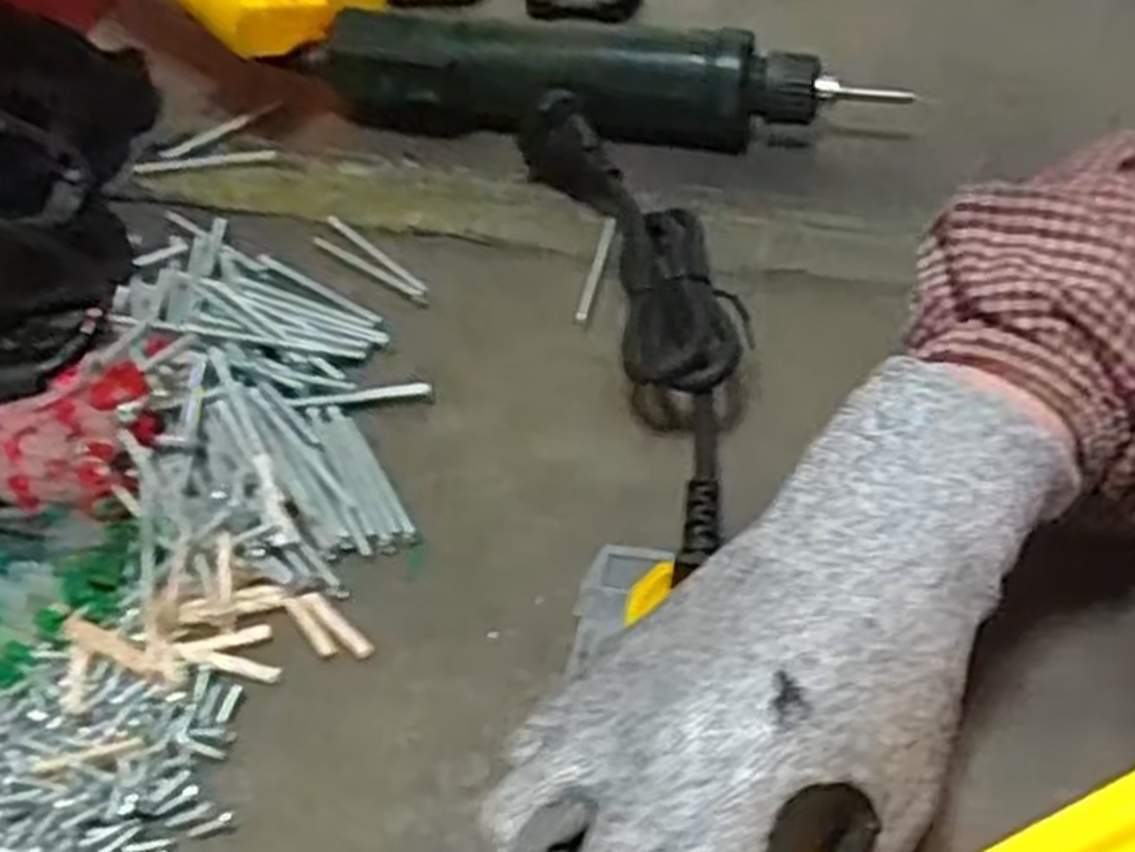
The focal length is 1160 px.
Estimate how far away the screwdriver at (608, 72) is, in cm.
50.2
